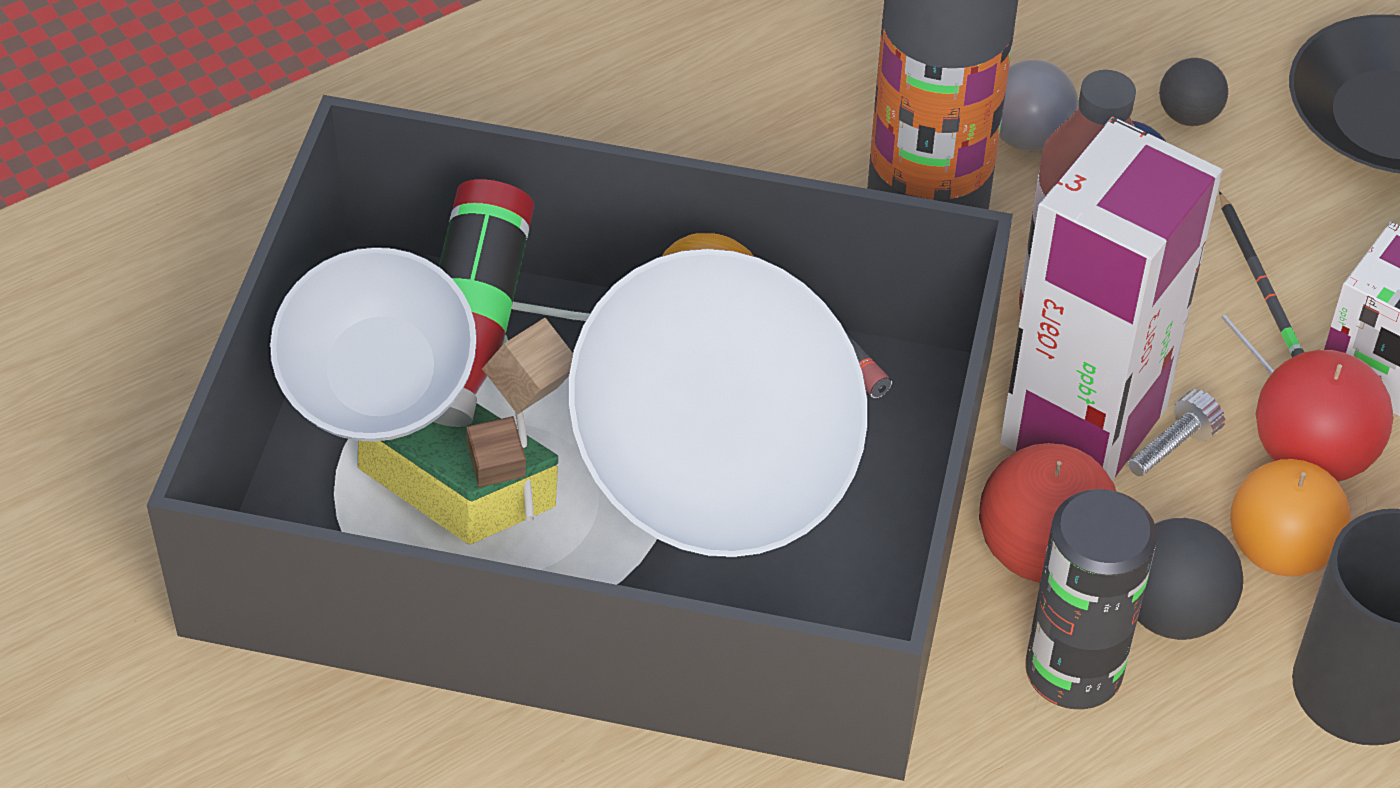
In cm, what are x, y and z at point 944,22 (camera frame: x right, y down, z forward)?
(13.6, -20.7, 155.6)

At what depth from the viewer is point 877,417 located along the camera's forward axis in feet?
5.293

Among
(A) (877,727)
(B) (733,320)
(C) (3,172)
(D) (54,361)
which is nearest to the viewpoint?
(A) (877,727)

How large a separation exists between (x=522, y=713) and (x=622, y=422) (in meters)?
0.164

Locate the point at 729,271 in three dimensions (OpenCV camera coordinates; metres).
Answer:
(0.016, -0.066, 1.515)

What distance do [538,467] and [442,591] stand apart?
0.115 metres

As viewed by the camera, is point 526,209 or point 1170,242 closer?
point 1170,242

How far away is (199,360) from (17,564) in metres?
0.169

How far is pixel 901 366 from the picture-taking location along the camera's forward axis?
64.45 inches

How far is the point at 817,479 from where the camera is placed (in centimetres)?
151.2

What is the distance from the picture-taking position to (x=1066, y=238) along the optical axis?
1452 millimetres

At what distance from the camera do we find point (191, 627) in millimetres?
1506

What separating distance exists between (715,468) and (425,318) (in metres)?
0.178

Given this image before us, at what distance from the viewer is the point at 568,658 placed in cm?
144.6

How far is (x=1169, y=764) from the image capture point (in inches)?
58.07

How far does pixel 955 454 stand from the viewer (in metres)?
1.450

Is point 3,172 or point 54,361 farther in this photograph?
point 3,172

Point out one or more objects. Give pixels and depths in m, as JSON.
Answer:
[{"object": "pencil", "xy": [1260, 277], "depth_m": 1.678}, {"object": "ball", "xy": [1035, 103], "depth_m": 1.708}]
